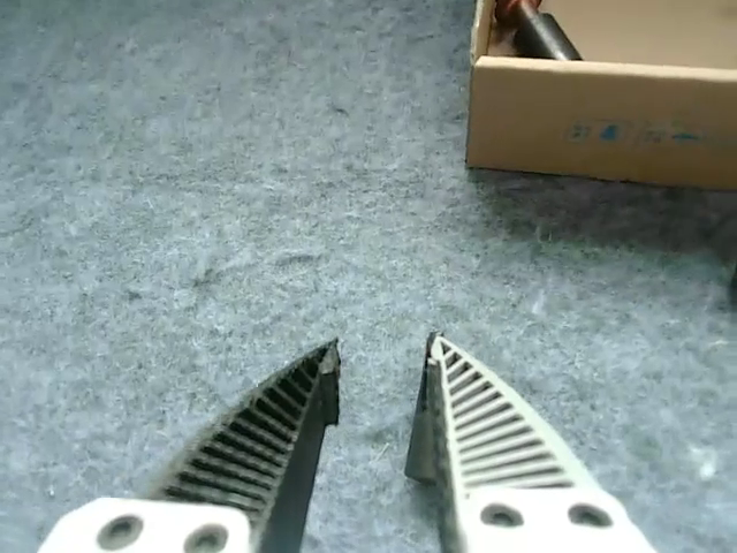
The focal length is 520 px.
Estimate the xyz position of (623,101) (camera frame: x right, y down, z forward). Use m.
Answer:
(0.076, -0.052, 0.155)

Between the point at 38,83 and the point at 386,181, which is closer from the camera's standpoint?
the point at 386,181

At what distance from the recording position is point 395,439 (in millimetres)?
163

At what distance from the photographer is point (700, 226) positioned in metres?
0.179

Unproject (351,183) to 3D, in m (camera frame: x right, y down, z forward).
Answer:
(-0.007, -0.037, 0.206)

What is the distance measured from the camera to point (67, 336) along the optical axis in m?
0.196

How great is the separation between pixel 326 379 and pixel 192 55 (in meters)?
0.200

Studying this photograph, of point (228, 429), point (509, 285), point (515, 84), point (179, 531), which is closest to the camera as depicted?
point (179, 531)

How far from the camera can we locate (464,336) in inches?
6.84

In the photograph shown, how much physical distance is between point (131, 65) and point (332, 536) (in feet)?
0.758

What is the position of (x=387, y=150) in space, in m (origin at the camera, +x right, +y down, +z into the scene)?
(0.008, -0.051, 0.211)

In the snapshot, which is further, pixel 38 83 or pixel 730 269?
pixel 38 83

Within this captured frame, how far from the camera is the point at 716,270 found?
171mm

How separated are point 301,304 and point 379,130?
8.2cm

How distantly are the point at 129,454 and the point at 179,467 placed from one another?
0.334 ft

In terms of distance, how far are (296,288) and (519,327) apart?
8.0 centimetres

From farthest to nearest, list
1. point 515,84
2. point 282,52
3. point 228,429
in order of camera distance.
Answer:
point 282,52 → point 515,84 → point 228,429

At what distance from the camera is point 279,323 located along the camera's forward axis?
185mm

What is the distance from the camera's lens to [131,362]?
0.615 ft

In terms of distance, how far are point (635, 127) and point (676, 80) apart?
0.021 m

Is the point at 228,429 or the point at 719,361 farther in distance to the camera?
the point at 719,361

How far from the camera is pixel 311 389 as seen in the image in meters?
0.116

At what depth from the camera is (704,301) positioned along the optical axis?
16.8 cm
